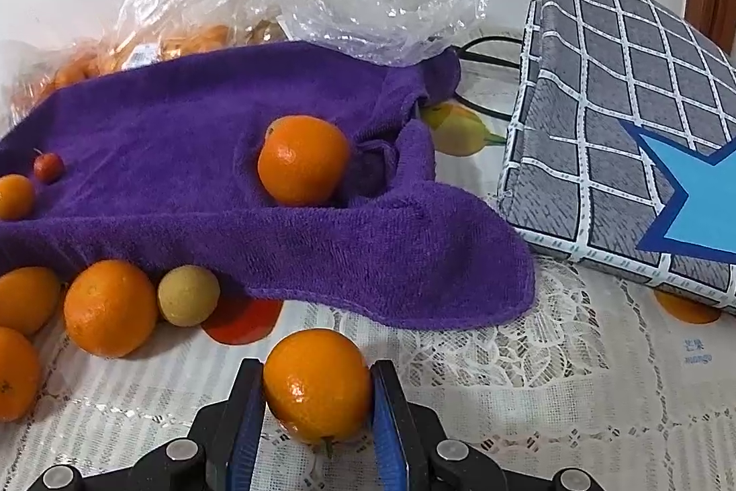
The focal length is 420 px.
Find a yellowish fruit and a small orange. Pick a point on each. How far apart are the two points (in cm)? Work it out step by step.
Yellowish fruit: pixel (187, 295), depth ≈ 14.8 cm
Small orange: pixel (303, 156), depth ≈ 16.6 cm
Gap across the image ≈ 7.0 cm
Depth gap = 16.6 - 14.8 = 1.8 cm
Total distance = √(gap across the image² + depth gap²) = √(7.0² + 1.8²) = 7.2 cm
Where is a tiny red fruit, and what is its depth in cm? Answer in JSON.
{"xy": [49, 165], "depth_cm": 24.7}
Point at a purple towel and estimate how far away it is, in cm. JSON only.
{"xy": [158, 147], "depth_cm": 25.4}
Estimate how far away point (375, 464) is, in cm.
11.4
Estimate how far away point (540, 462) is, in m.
0.10
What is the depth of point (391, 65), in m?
0.23
